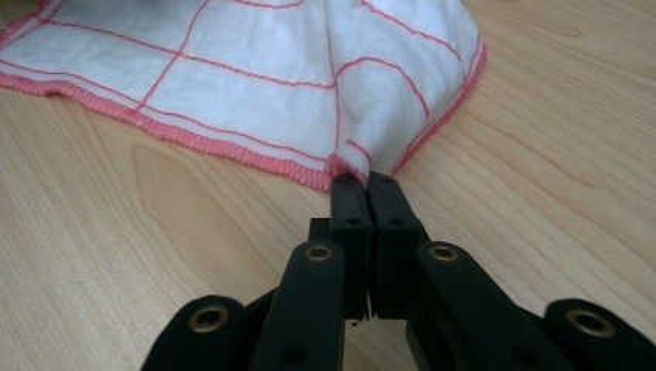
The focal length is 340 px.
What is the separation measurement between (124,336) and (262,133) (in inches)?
3.39

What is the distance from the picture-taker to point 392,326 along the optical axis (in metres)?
0.11

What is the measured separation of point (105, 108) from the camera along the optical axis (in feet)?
0.50

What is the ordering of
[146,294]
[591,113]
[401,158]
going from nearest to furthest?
[146,294]
[401,158]
[591,113]

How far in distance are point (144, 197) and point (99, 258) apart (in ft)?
0.09

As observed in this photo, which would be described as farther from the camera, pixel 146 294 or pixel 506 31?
pixel 506 31

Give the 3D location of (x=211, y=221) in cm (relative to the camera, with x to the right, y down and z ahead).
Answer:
(-4.4, 1.4, 12.8)

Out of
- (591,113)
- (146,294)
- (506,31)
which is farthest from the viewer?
(506,31)

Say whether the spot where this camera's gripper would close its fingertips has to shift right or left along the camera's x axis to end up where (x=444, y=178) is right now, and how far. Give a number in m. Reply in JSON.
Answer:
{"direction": "right", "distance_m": 0.041}

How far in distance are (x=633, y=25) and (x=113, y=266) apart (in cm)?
29.5

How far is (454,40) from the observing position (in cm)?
16.4

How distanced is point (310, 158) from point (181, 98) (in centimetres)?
7.4

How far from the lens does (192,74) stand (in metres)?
0.17

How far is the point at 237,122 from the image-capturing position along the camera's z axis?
0.475 ft

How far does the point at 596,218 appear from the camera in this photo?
0.442 ft

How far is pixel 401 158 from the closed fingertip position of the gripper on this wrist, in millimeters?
40

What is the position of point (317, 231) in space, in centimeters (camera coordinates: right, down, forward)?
(-0.2, 1.2, 8.9)

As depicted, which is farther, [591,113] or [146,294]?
[591,113]

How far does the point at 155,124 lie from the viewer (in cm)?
15.0

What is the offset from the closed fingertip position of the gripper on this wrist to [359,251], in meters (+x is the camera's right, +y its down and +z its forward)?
(-0.001, 0.009, -0.034)

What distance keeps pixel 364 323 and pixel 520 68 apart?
0.505 ft

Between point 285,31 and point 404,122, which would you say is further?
point 285,31

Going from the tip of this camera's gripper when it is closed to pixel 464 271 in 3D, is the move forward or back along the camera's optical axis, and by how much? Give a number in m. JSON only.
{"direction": "back", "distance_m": 0.047}

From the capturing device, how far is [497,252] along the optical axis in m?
0.13

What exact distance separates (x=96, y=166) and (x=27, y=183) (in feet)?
0.09

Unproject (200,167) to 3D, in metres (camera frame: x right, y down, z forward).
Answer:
(-0.053, -0.007, 0.140)

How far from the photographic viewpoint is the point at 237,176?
0.14 meters
